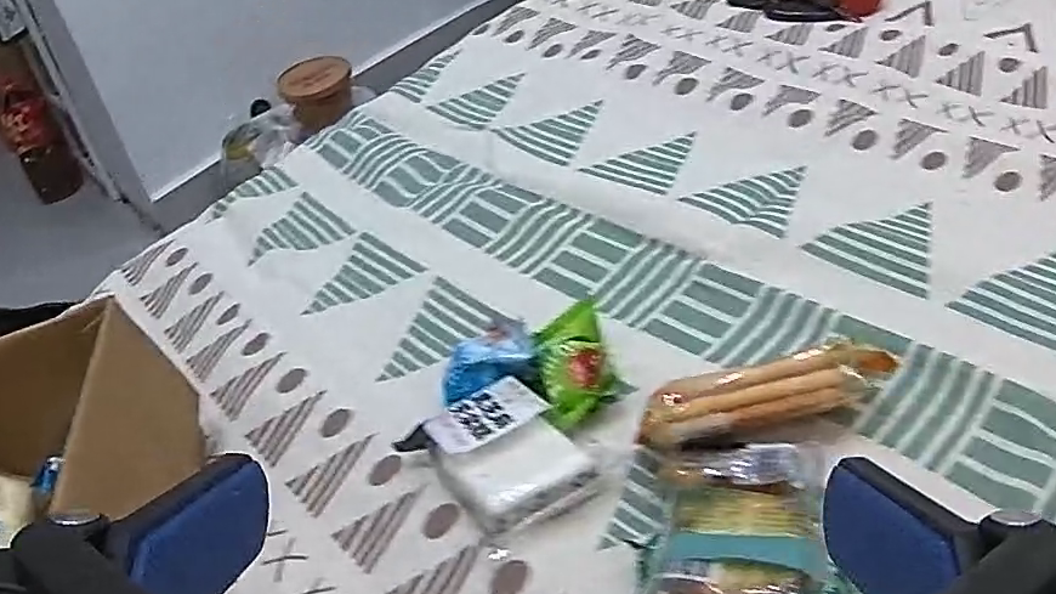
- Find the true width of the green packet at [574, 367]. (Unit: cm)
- 3.2 centimeters.
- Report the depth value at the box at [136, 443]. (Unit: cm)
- 36.0 centimeters.
